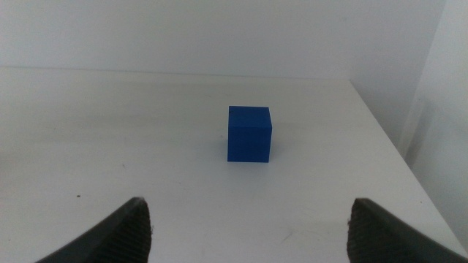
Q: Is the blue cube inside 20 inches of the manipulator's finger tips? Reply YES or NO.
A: YES
